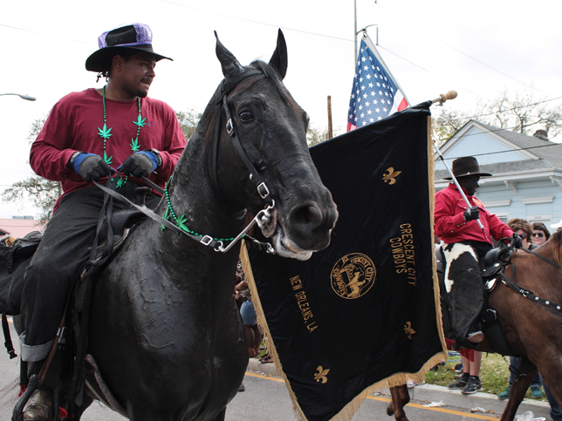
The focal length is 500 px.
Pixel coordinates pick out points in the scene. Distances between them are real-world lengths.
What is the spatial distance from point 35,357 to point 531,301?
4529 millimetres

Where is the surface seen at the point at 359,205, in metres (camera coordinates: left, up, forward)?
(-0.62, 0.04, 3.95)

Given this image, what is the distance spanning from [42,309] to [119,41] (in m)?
1.73

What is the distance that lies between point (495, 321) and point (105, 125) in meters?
4.33

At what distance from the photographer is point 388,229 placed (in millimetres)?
3973

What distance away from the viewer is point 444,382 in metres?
7.37

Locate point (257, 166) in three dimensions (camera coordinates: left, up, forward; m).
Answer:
(0.10, 0.19, 2.13)

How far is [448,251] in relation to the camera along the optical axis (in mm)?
5906

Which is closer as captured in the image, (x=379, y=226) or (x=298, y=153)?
(x=298, y=153)

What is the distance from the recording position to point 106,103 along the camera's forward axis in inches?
133

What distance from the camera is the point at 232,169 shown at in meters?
2.26

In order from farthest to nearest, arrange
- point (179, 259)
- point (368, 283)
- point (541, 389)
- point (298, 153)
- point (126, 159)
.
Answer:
point (541, 389)
point (368, 283)
point (126, 159)
point (179, 259)
point (298, 153)

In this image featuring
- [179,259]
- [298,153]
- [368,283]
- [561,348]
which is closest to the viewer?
[298,153]

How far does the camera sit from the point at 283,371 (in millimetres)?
3674

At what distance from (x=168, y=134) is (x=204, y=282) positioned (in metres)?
1.52

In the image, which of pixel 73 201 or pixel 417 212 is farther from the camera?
pixel 417 212

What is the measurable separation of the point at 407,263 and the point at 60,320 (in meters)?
2.54

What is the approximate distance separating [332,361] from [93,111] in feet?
8.12

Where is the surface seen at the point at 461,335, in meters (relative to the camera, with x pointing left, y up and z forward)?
(-1.93, -1.34, 5.26)

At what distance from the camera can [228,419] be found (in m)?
5.95

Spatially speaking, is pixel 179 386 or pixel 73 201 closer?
pixel 179 386

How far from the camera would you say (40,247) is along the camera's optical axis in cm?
298

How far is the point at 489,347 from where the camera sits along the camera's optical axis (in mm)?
5337
